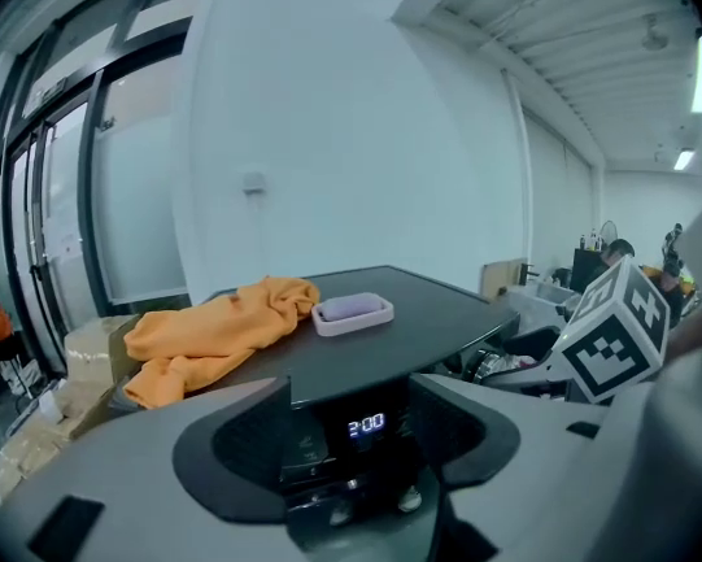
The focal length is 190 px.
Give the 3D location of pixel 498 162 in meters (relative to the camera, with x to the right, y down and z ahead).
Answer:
(1.073, -0.858, 1.091)

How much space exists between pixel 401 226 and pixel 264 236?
2.229 ft

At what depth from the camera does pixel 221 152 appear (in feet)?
2.224

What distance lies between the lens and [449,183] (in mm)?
1012

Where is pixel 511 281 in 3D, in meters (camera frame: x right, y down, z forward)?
(1.301, 0.001, 1.324)

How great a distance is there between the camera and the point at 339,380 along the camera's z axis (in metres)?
0.182

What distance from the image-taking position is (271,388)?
0.075 meters

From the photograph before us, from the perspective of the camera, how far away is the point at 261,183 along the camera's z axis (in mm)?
762

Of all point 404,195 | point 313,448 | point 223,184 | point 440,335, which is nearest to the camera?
point 313,448

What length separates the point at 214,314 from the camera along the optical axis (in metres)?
0.248

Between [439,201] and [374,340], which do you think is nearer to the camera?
[374,340]

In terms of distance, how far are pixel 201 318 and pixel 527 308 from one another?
1.700 meters

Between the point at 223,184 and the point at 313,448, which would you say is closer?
the point at 313,448

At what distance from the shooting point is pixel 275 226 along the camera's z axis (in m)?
0.822

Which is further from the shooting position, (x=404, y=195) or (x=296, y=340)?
(x=404, y=195)

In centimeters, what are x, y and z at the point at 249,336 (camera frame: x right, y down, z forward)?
(-13.2, 7.3, 23.4)

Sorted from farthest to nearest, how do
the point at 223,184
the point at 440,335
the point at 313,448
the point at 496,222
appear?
1. the point at 496,222
2. the point at 223,184
3. the point at 440,335
4. the point at 313,448

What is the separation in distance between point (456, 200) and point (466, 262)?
0.408m

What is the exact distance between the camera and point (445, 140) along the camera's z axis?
0.944 m

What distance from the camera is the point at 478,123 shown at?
97.8 cm

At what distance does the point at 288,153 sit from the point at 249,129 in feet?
0.717

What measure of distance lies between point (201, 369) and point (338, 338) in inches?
6.62

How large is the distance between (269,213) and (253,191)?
4.76 inches
